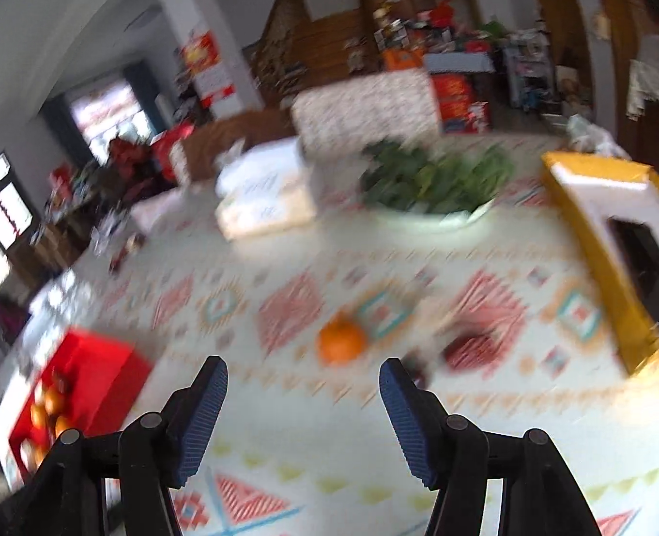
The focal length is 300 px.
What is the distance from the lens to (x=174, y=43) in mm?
4617

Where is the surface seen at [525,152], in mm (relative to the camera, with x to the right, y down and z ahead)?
(341, -200, 405)

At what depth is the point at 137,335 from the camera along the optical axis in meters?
0.326

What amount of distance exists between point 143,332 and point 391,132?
77.6 centimetres

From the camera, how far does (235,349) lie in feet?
0.872

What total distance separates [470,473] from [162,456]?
0.255 feet

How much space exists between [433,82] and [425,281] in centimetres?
203.0

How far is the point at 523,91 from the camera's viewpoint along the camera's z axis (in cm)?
252.8

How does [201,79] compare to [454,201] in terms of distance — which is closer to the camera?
[454,201]

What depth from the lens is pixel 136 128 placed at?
500.4 cm

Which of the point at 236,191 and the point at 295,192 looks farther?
the point at 236,191

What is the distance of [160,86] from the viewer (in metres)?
5.398

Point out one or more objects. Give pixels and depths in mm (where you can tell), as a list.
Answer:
- red date (467, 348): 179 mm
- yellow box (620, 250)
- orange (341, 339): 210 mm

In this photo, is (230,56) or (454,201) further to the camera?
(230,56)

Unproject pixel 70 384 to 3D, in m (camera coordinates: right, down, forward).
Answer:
(-0.359, 0.160, 0.273)

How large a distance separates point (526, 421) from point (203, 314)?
331 mm

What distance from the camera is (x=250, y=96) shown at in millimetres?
2368

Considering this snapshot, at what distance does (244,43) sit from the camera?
3884mm
